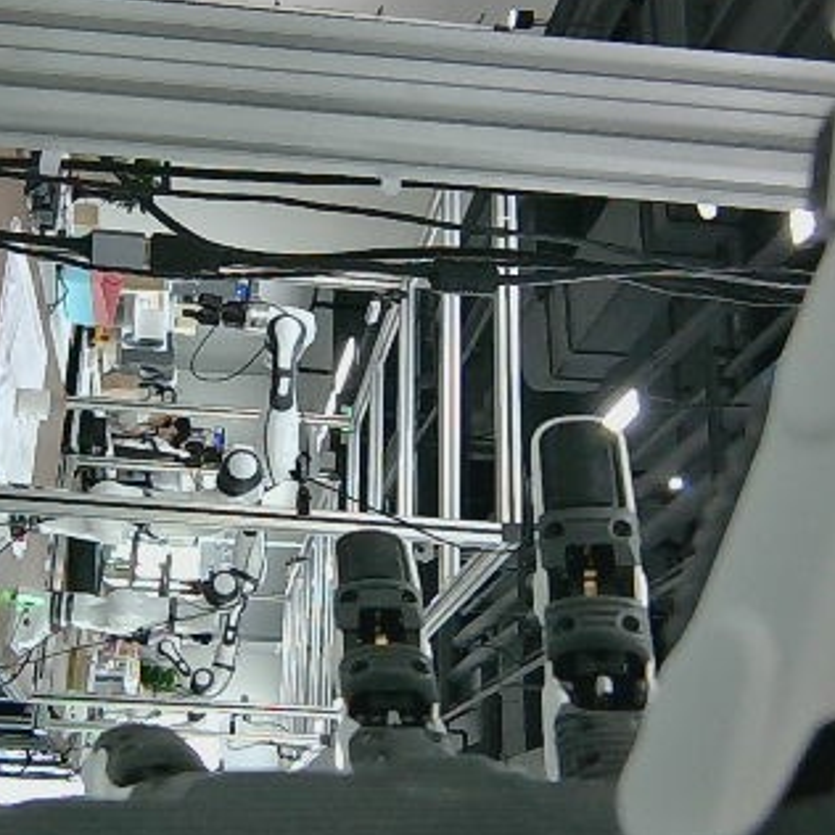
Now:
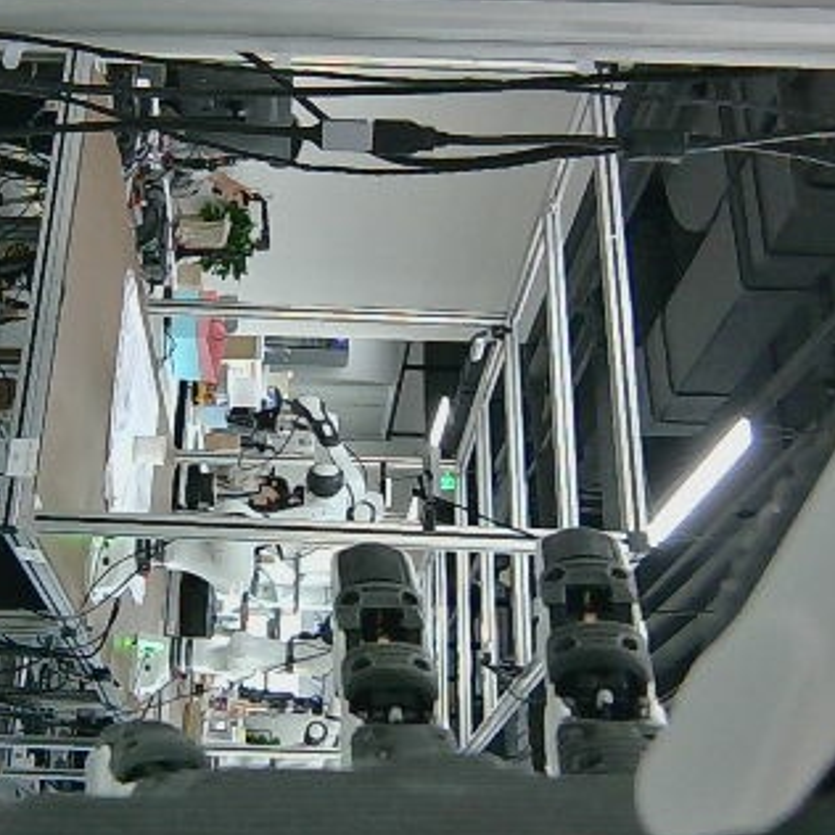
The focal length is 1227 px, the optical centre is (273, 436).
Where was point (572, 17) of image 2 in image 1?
[376, 134]
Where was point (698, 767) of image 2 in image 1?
on the gripper
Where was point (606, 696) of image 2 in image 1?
on the gripper
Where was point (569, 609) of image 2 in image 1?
on the gripper
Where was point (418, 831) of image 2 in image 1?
on the gripper
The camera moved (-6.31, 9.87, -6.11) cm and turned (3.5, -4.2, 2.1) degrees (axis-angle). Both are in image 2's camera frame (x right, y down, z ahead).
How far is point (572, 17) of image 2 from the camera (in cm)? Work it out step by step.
Match in image 1: (376, 134)
Lens distortion: small
Corrected for the turn = (376, 134) rotated by (-3.5, 4.2, -2.1) degrees = (456, 205)
Shift in y = 205 - 17 = 188 px
Pixels from centre = 205 - 436 = -231 px
Depth = (focal length × move down - pixels from centre × move ahead) / shift = (1227 × 9.87 - (-231) × (-6.11)) / 188 = (12110.49 - 1411.41) / 188 = 10699.08 / 188 = 56.9 cm
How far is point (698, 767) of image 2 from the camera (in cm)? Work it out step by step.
Match in image 1: it moves with the camera, so can't triangulate
Estimated depth ≈ 9.8 cm
